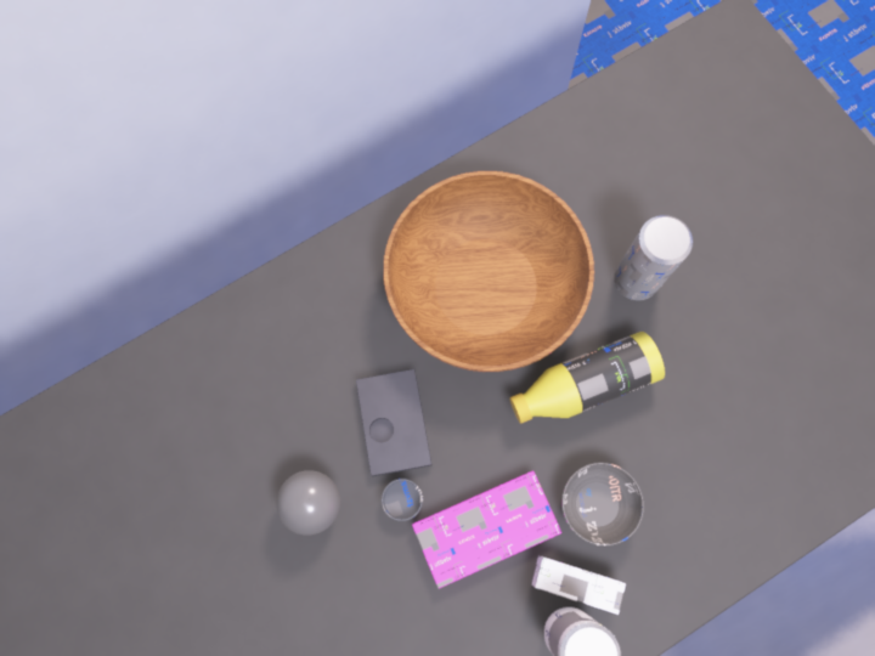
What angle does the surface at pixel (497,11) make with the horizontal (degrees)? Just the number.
90

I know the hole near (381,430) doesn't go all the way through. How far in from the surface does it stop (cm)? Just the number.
0.8

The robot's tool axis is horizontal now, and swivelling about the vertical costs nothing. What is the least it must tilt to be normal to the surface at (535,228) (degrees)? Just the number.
50

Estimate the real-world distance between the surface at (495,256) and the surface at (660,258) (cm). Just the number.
20.9

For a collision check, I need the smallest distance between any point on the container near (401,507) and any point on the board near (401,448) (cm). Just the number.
1.0

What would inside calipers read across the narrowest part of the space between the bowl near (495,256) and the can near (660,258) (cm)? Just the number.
3.6

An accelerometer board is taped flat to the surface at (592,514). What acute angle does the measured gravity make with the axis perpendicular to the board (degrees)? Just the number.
0

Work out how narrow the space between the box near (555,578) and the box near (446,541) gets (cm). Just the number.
1.3

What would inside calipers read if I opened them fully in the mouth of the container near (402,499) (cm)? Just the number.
4.1

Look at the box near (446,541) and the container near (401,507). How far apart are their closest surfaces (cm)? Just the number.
0.6

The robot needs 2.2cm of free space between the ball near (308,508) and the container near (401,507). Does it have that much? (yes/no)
Yes

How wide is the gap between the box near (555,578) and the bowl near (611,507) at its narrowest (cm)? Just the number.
2.9

